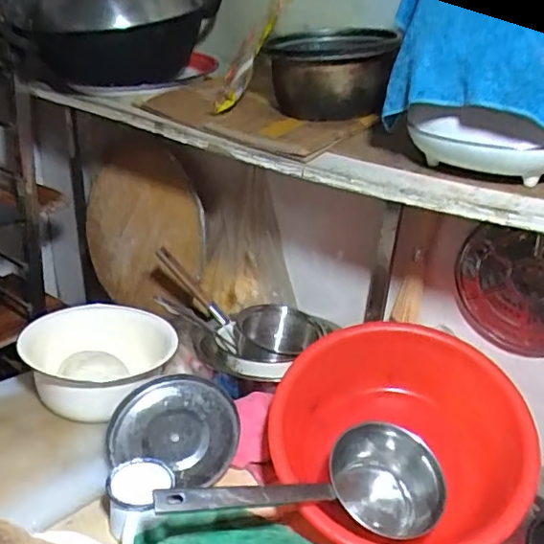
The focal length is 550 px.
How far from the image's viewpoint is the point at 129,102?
102.7 centimetres

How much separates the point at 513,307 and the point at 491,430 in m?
0.20

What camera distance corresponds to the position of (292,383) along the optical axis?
85.4 centimetres

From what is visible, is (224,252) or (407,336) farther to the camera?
(224,252)

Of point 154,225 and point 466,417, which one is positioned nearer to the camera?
point 466,417

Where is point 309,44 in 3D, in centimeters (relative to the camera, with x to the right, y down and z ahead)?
(6.3, -38.1, 91.9)

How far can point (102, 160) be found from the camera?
4.680 ft

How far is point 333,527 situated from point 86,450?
1.334 feet

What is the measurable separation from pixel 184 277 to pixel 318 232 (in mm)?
292

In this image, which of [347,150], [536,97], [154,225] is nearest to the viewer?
[536,97]

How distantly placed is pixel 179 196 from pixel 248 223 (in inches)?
8.65

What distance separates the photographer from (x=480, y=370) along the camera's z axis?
32.06 inches

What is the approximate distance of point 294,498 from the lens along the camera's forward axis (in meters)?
0.68

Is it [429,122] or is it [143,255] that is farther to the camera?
[143,255]

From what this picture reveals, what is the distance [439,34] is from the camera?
577mm

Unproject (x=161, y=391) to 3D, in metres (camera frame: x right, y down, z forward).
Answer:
(-0.186, 0.200, 0.922)

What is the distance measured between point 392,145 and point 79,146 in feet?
3.43

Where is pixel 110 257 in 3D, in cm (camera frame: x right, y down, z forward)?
(-41.8, -3.8, 142.3)

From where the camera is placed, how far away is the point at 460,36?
0.56m

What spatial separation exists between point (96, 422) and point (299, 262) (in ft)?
1.61

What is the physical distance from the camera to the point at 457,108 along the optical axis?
59.4 cm

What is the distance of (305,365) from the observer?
33.58 inches

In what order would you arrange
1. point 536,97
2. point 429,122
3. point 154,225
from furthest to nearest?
1. point 154,225
2. point 429,122
3. point 536,97
